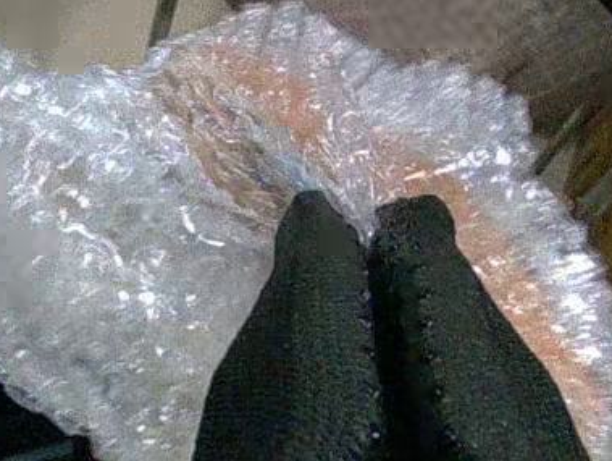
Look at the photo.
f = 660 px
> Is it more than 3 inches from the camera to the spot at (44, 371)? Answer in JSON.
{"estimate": true}
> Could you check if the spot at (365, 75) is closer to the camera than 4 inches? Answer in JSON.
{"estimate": false}
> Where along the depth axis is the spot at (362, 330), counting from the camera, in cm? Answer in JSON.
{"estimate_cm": 6.8}
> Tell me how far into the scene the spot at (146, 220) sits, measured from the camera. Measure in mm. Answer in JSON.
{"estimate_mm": 116}
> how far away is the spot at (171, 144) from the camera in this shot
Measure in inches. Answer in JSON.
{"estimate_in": 4.7}
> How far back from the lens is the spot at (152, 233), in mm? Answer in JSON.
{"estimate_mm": 116}
